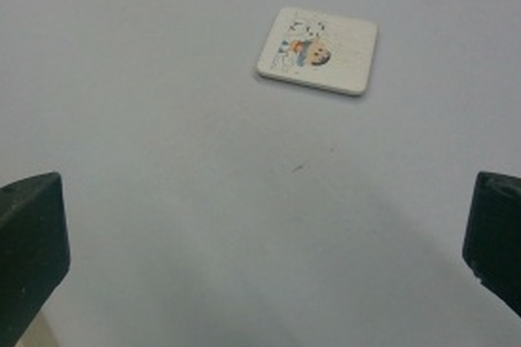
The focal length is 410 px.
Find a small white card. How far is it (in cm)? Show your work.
Position in the image: (317, 55)
Edge pixels: (267, 39), (369, 60)
Apparent span = √((369 - 267)² + (60 - 39)²) = 104 px
Physical span ≈ 5.6 cm
Distance from the camera = focal length × physical span / apparent span = 410 × 5.6 / 104 = 22.1 cm
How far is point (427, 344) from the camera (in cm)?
14.7
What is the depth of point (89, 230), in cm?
17.5
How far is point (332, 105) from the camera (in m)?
0.208
